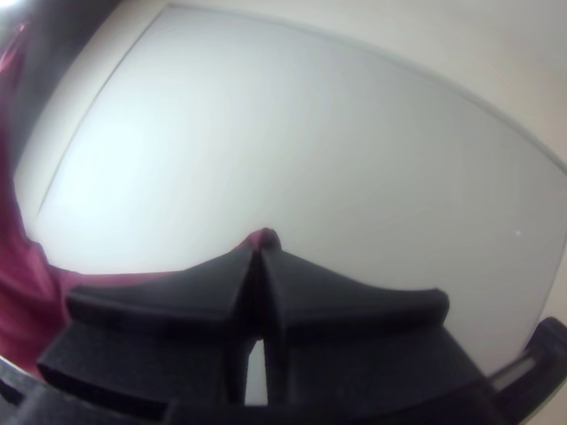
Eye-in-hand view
I'd like the distance from the camera to the spot at (342,183).

The camera is 64 centimetres from the spot at (342,183).

the depth at the spot at (412,71)?

63 centimetres from the camera.

How far is the spot at (179,38) from me, looking through this camera?

83 centimetres, roughly.

What's the straight distance from the spot at (186,220) over to the spot at (179,38)?

They're about 72 centimetres apart.

Guess how far the spot at (186,220) is from the lens.

Estimated at 71 centimetres.

Depth estimate for the spot at (209,200), please.

It's 71 centimetres away.

Relative to the camera, is the spot at (212,73) farther off than the spot at (75,30)? Yes or no?

No.

